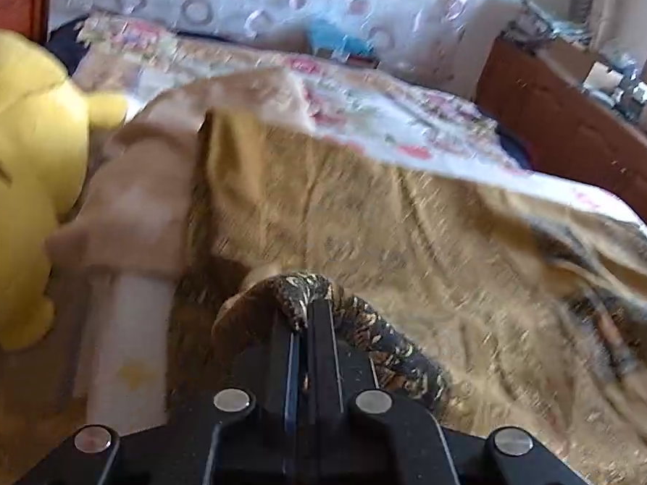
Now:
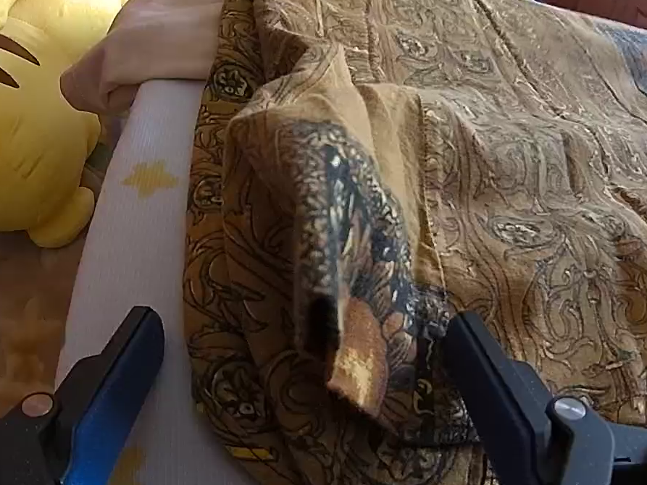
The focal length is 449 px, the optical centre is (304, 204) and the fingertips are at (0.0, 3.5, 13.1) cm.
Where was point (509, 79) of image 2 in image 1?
[420, 272]
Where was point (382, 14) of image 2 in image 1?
[317, 216]
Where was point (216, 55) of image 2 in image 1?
[182, 261]
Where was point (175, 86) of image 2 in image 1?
[149, 285]
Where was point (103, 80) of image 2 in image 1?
[86, 260]
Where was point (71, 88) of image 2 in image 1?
[56, 255]
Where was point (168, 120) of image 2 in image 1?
[146, 321]
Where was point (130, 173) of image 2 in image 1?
[119, 367]
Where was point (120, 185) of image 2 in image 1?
[113, 378]
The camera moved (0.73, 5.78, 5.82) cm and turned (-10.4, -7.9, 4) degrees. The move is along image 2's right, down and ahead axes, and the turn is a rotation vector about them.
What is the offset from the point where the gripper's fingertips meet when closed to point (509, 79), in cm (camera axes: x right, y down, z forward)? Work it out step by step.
Match in image 1: (420, 272)
Lens distortion: too large to triangulate
Estimated depth ≈ 21.8 cm
Right of the camera ≈ 11.1 cm
Down from the camera ≈ -6.8 cm
From the fingertips = (right, down, depth) - fingertips = (11.1, -6.8, 21.8) - (0.0, 3.5, 13.1) = (11.1, -10.3, 8.7) cm
Would the fingertips close on that exact spot? no
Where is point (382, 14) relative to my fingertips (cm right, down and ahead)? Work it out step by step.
Match in image 1: (317, 216)
Lens distortion: too large to triangulate
Estimated depth ≈ 22.5 cm
Right of the camera ≈ 4.2 cm
Down from the camera ≈ -10.3 cm
From the fingertips = (right, down, depth) - fingertips = (4.2, -10.3, 22.5) - (0.0, 3.5, 13.1) = (4.2, -13.8, 9.4) cm
Would the fingertips close on that exact spot? no
